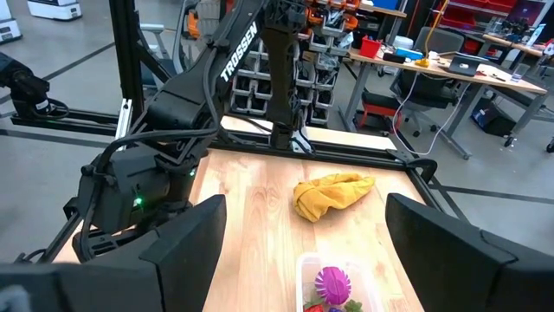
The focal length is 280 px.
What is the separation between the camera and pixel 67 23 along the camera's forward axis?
3907 millimetres

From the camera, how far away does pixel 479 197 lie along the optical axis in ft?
7.531

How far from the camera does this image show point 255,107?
239.3cm

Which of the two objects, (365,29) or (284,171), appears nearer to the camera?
(284,171)

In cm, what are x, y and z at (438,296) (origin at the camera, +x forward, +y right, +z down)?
(7.6, 4.4, 3.8)

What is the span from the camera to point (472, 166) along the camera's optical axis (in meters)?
2.694

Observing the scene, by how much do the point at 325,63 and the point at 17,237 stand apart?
2.118 metres

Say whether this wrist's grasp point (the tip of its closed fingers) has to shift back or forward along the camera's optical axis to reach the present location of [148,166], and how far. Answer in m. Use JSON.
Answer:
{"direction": "forward", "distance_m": 0.169}

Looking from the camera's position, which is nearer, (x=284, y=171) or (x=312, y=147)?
(x=284, y=171)

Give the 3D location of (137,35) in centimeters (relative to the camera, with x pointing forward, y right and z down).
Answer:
(55.7, -28.1, -24.4)

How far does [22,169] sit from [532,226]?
3510mm

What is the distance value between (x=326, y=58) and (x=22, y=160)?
2.132 m

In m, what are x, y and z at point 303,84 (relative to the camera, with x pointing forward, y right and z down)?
(2.232, 0.203, -0.578)

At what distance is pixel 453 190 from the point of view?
7.562 feet

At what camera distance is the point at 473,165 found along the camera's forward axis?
2.730m

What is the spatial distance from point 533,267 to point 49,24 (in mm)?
5153

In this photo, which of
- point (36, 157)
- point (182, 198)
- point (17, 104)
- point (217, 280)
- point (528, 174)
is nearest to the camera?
point (182, 198)

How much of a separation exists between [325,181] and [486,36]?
4100 mm

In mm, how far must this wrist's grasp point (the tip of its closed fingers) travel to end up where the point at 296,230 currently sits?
456

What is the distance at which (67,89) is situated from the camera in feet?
8.072

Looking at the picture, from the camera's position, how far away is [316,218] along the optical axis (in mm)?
556

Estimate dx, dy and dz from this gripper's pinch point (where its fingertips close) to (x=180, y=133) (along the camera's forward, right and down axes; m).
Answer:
(0.173, -0.108, -0.042)

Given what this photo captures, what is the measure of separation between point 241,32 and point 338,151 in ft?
1.665

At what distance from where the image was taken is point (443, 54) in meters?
2.421

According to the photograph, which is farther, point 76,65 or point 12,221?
point 76,65

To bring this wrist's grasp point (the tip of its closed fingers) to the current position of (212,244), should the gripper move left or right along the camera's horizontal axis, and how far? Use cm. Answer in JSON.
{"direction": "left", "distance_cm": 3.1}

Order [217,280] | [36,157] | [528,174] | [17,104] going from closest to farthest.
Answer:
[217,280] < [17,104] < [36,157] < [528,174]
